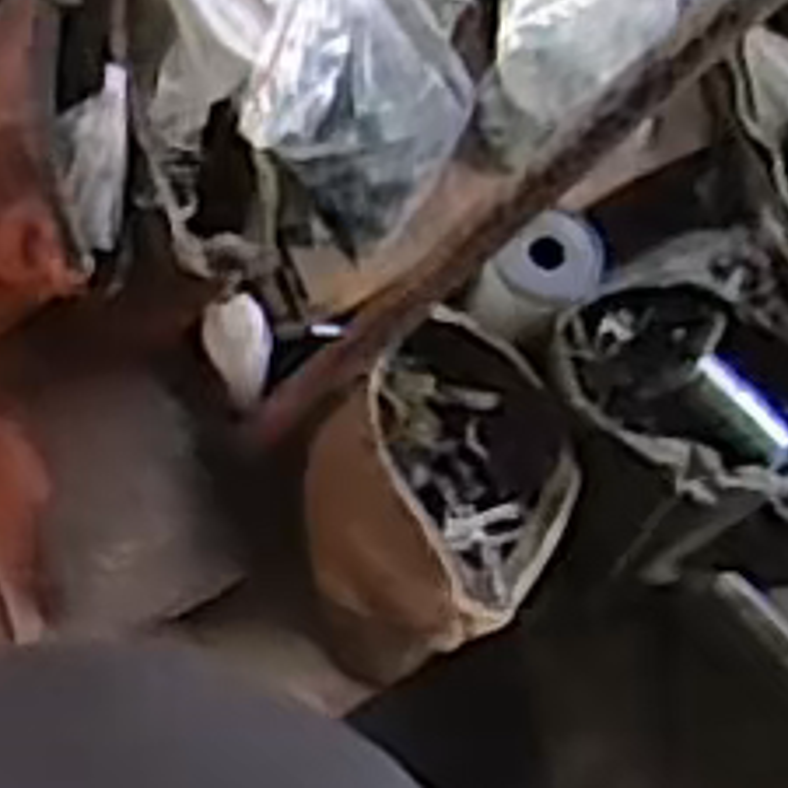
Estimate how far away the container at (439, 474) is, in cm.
70.8
